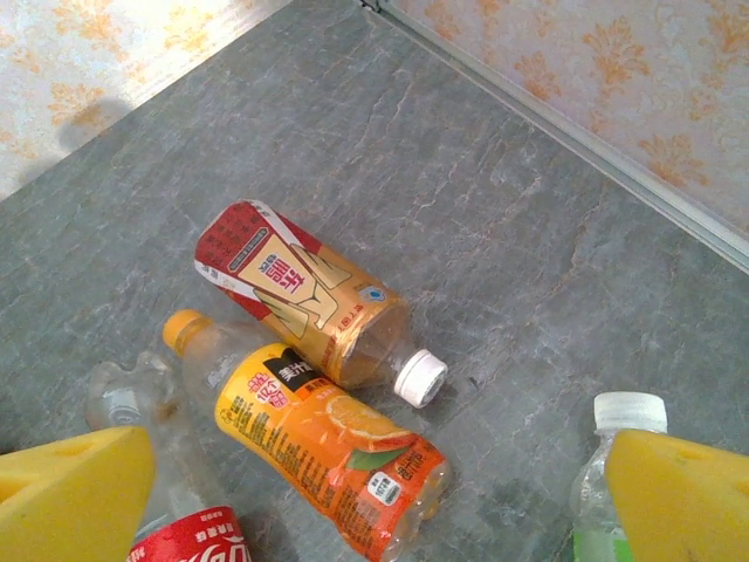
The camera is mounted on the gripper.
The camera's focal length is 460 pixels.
### Which side edge of the image is the yellow-orange label at (359, 467) not nearer to than the red Coca-Cola label at (206, 535), right or left?
left

### On a centred gripper, which side is a bumper pad against the red Coca-Cola label at (206, 535) least needed, right or left?
right

